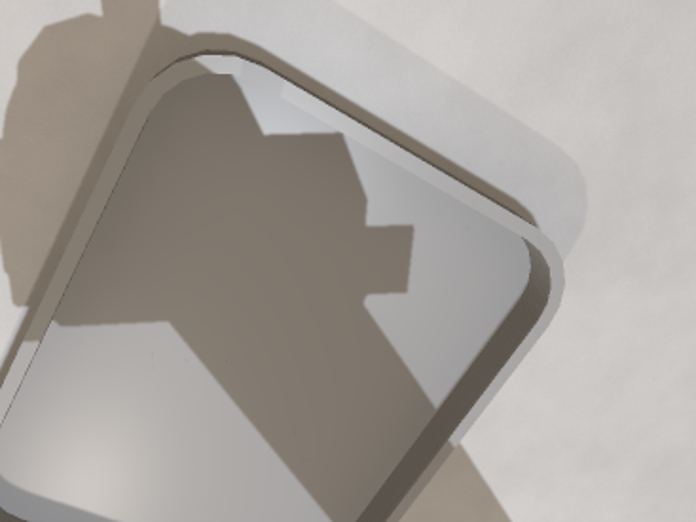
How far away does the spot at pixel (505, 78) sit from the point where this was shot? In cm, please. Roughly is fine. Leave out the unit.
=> 23
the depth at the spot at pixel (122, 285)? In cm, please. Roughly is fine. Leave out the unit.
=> 23
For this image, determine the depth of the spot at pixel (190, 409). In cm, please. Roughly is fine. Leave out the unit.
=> 26
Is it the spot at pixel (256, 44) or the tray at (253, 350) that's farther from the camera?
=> tray at (253, 350)
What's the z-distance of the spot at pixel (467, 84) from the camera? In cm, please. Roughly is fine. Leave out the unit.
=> 23
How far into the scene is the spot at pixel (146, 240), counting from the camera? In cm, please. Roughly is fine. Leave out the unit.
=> 23
